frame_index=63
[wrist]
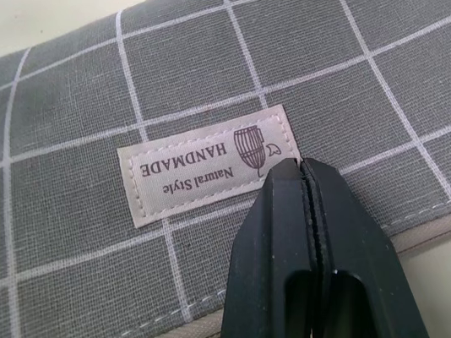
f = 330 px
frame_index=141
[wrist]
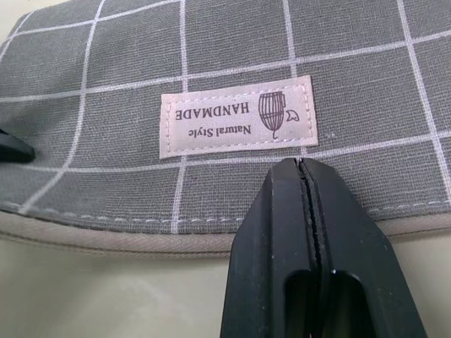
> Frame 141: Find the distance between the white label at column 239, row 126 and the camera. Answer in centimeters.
11
